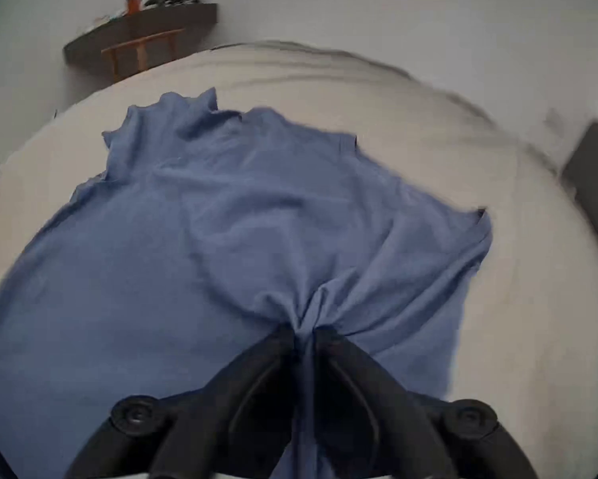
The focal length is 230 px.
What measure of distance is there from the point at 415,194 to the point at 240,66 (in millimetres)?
561

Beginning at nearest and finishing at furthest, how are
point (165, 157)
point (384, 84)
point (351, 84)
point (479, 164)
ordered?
point (165, 157)
point (479, 164)
point (351, 84)
point (384, 84)

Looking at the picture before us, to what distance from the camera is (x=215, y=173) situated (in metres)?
0.187

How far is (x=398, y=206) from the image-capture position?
0.194 meters

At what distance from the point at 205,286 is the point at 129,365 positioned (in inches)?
2.85

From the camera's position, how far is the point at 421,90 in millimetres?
658

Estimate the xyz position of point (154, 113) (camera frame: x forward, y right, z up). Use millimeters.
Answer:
(226, -191, 160)

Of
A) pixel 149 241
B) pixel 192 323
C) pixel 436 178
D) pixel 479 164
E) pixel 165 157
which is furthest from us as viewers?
pixel 479 164

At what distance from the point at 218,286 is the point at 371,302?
98 mm

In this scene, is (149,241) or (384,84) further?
(384,84)

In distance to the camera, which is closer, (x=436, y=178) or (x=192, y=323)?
(x=192, y=323)

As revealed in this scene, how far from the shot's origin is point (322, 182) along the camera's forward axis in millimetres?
199

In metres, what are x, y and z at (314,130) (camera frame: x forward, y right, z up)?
(0.262, 0.019, 0.136)

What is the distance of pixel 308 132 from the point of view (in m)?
0.255

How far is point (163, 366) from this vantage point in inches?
4.01

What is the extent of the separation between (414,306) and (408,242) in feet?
0.173

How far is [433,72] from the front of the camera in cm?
77.2

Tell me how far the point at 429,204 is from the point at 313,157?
0.126 m

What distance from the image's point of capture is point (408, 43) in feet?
2.344

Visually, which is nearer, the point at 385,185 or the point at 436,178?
the point at 385,185

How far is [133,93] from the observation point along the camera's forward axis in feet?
1.129

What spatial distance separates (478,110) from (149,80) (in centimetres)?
139.6

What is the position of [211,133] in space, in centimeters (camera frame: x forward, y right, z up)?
(22.8, -10.0, 12.0)
